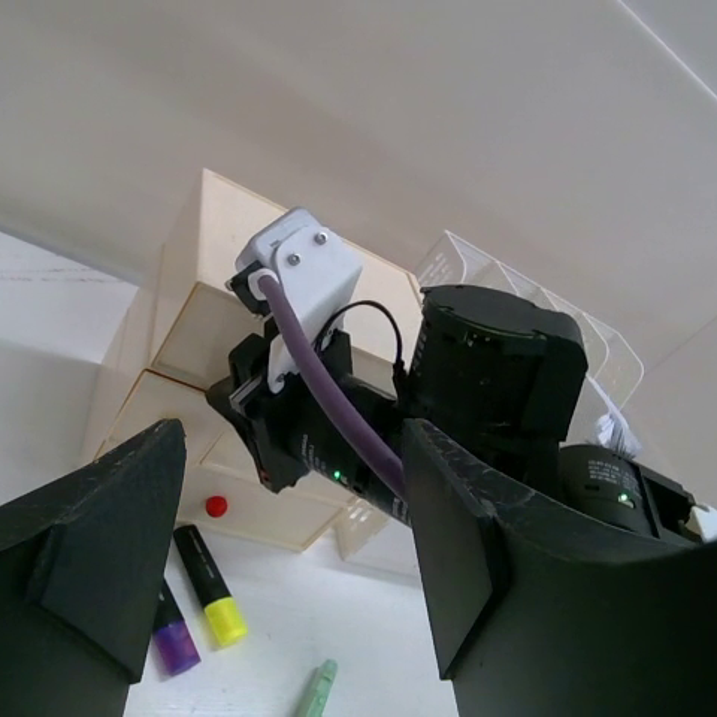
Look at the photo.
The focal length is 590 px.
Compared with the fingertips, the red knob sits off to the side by 3.0 inches left.
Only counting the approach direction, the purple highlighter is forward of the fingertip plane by 1.5 inches.
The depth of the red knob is 19.7 inches.
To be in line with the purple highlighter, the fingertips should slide 3.9 inches left.
